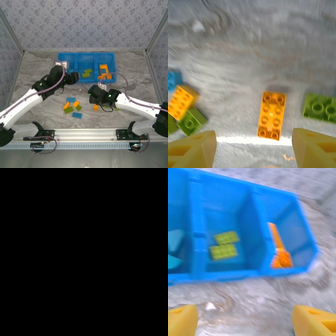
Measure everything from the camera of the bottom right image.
<question>If I wanted my jaws lined up with the bin at [233, 274], how far would I slide sideways?</question>
<answer>Left by 2.3 centimetres.</answer>
<question>How far forward until the jaws are level with the bin at [233, 274]?</question>
<answer>Approx. 20.3 centimetres.</answer>
